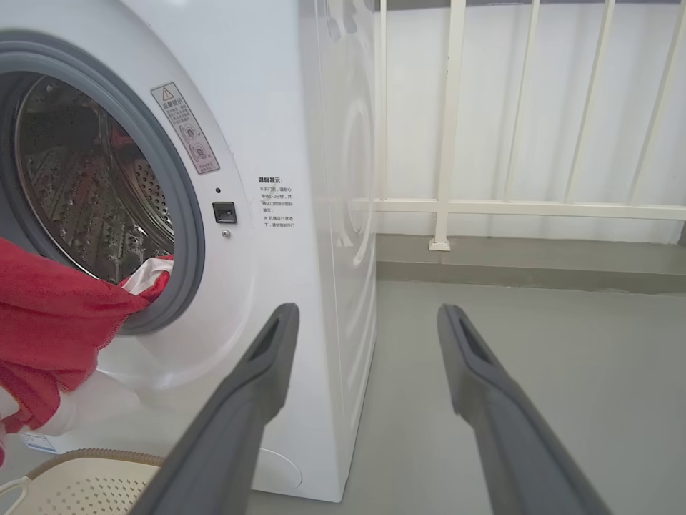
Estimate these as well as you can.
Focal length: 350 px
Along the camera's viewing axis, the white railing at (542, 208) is 110 centimeters out.
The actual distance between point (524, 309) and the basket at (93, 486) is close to 102 centimeters.
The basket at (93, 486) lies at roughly 47 centimeters from the camera.
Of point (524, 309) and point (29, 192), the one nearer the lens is point (29, 192).
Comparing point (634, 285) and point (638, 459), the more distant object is point (634, 285).
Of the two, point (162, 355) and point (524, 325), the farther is point (524, 325).
